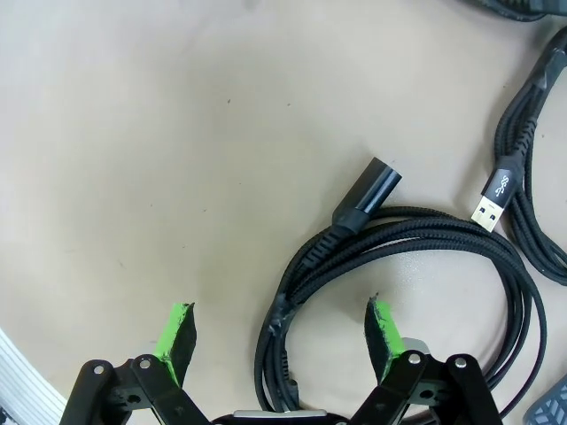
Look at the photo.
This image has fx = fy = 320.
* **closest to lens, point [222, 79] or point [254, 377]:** point [222, 79]
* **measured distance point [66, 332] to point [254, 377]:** 13.0 centimetres
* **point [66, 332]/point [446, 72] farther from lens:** point [66, 332]
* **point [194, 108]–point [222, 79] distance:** 1.8 centimetres
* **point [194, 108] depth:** 13.3 centimetres
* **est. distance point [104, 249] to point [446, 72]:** 19.3 centimetres
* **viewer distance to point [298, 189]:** 14.2 centimetres
